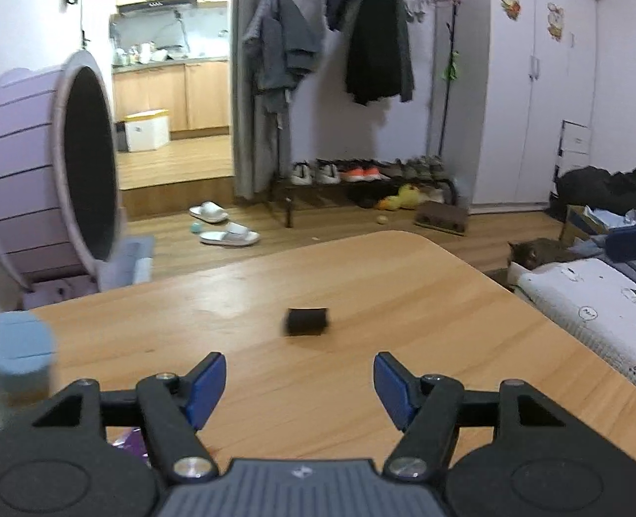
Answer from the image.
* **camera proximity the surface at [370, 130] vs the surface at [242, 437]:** the surface at [242, 437]
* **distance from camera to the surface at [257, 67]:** 5 ft
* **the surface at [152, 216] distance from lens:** 6 ft
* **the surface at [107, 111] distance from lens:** 4 ft
